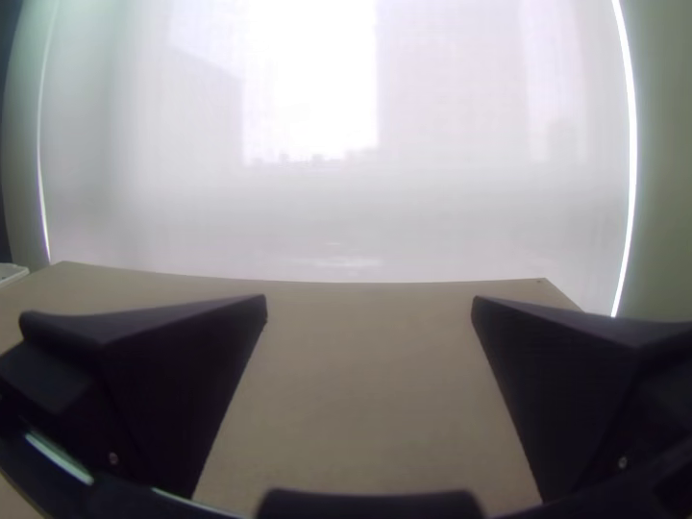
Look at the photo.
Question: what depth is pixel (181, 159) at
Roughly is fine. Reply in plain English.
Answer: Close to 69 centimeters.

Question: How far away does pixel (379, 421) sit from the point where this was shot? Roughly is fine. Reply in plain English.
Answer: 26 centimeters, roughly.

Question: What's the depth of pixel (472, 176) in this frame? Roughly is fine. Reply in plain English.
Answer: It's roughly 61 centimeters from the lens.

Question: Does pixel (602, 49) fall at a range of less than 25 centimeters from the camera? Reply YES or NO.
Answer: NO

Question: Find the distance between pixel (449, 395) and the camera. Roughly is fine. Reply in plain English.
Answer: That's 28 centimeters.

Question: Which of these is closer to the viewer: pixel (331, 490) or pixel (437, 278)? Reply in plain English.
Answer: Going with pixel (331, 490).

Question: Measure the straight-line distance from pixel (602, 49) to pixel (379, 421). Roughly is fine. Reply in plain English.
Answer: I'd say 84 centimeters.

